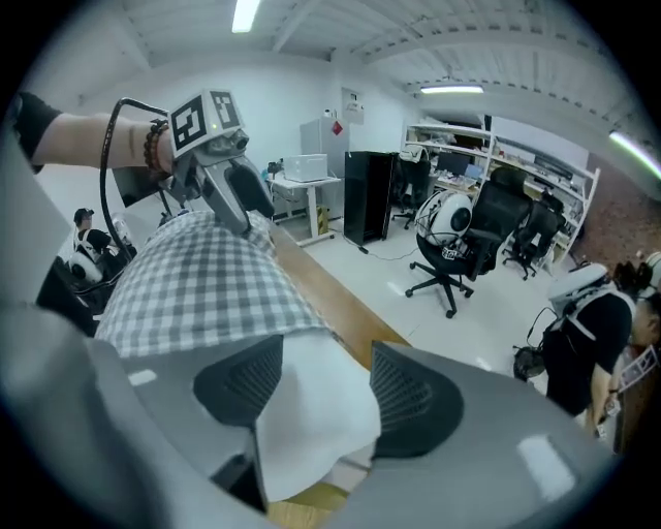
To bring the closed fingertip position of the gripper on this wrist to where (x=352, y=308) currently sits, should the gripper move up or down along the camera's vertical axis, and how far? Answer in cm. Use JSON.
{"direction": "down", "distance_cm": 5.3}

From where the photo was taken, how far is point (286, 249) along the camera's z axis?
0.54 metres

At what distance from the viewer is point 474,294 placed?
1146 millimetres

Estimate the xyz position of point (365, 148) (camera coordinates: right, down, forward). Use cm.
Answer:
(56.5, -192.0, 238.2)

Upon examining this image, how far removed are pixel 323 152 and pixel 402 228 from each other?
1.49 metres

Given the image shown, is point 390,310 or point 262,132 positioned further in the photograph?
point 262,132

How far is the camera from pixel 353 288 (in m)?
1.31

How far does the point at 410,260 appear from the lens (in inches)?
62.30

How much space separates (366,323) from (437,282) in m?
1.18

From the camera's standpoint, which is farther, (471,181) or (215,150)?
(471,181)

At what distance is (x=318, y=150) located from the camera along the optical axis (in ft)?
5.71

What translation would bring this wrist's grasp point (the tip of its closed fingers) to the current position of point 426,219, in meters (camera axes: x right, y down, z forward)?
(0.685, -0.341, 0.926)

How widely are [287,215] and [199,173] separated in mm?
2451

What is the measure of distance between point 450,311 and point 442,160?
2584 mm

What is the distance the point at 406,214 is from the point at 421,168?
0.79m

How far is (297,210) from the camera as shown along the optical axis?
99.05 inches

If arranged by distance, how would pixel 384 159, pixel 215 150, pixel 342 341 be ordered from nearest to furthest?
pixel 215 150
pixel 342 341
pixel 384 159

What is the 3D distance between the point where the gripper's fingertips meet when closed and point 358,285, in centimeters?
126.7

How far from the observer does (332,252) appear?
1750 mm

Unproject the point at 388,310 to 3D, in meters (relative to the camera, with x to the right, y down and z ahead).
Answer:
(0.423, 0.383, 1.118)

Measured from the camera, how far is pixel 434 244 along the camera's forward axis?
1006 millimetres

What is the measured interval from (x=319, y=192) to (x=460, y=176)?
2305mm

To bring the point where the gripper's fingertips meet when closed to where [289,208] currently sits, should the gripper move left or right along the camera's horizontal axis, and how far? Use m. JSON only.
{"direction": "left", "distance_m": 0.666}

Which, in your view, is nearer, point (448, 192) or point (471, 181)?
point (448, 192)

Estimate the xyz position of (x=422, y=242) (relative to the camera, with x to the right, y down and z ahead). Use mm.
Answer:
(688, -129, 1106)

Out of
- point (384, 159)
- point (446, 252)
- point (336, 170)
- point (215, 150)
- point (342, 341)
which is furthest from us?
point (336, 170)

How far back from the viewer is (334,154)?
6.006 ft
